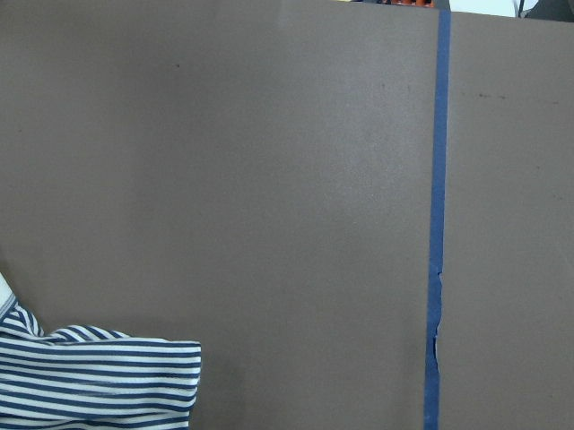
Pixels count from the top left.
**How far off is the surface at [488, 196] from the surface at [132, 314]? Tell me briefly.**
The surface at [488, 196] lies at a distance from the surface at [132, 314] of about 27.5 cm.

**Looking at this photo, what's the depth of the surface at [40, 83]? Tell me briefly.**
The surface at [40, 83] appears at a camera distance of 33.4 cm.

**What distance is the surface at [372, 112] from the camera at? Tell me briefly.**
The surface at [372, 112] sits 33.1 cm from the camera.

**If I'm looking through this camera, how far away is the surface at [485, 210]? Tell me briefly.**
The distance between the lens and the surface at [485, 210] is 31.1 cm.

